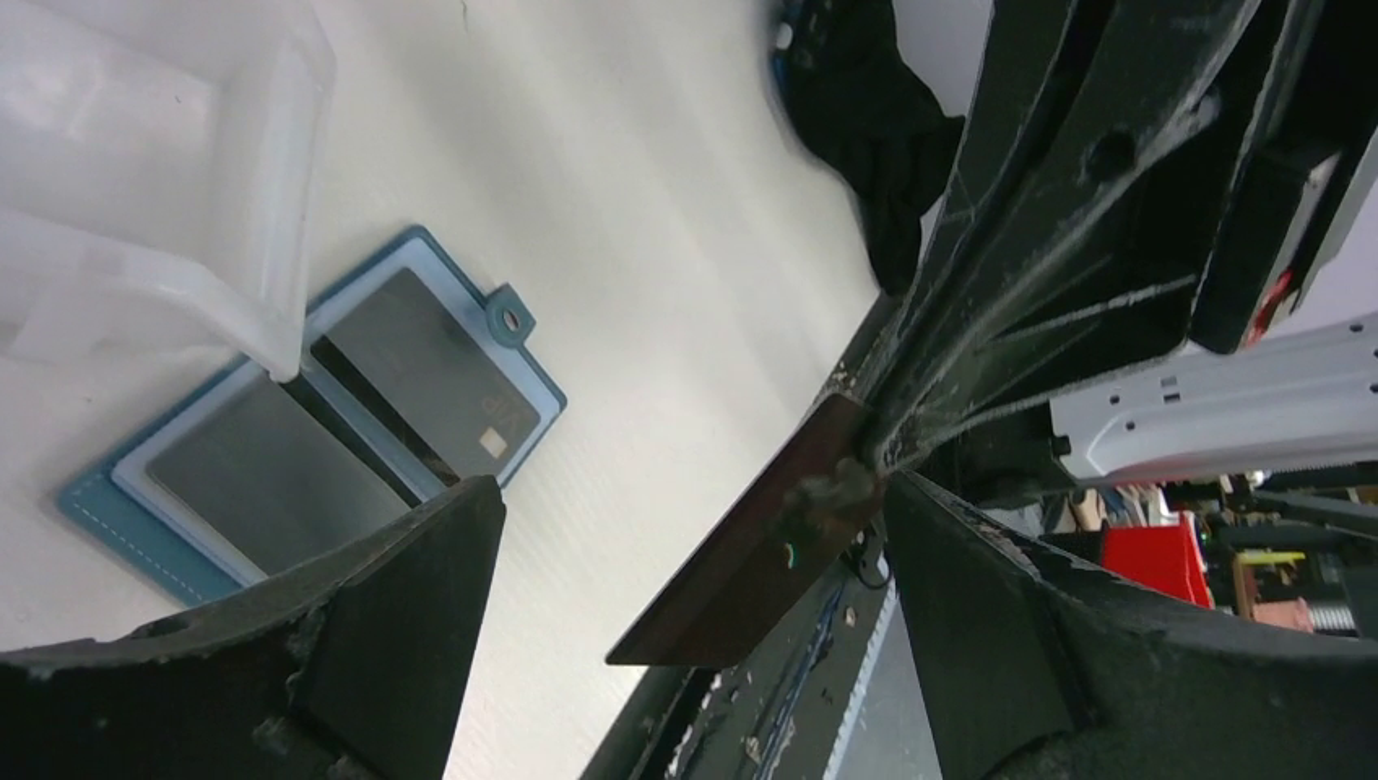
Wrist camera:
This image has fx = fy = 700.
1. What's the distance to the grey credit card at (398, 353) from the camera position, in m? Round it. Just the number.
0.27
